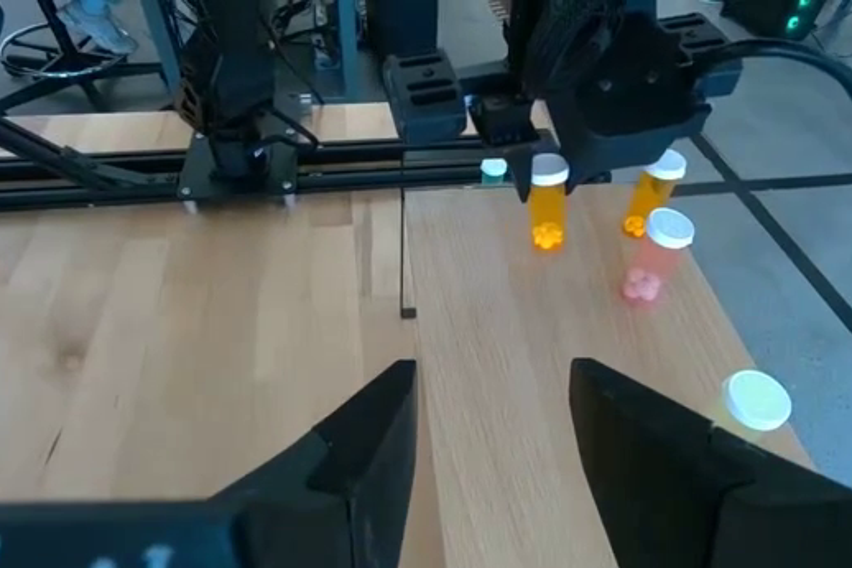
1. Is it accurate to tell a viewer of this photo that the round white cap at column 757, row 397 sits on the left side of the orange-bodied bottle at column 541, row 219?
No.
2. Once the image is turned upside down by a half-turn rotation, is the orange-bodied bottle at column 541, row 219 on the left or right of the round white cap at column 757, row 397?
Right.
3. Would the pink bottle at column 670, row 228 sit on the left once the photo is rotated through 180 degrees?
Yes.
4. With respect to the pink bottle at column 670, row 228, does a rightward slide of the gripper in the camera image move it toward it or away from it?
Toward it.
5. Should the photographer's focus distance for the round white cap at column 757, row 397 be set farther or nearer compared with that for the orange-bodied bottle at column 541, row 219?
Nearer.
